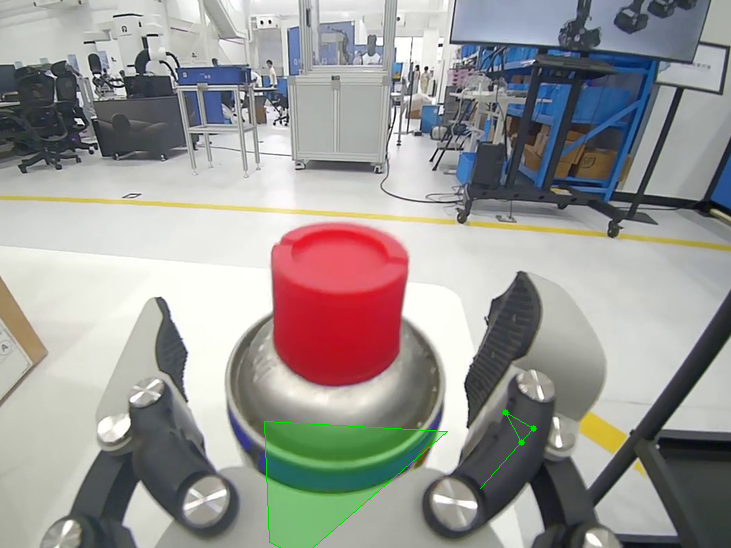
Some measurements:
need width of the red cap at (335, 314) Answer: around 2.9 cm
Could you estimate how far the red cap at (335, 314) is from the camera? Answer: around 6.6 cm
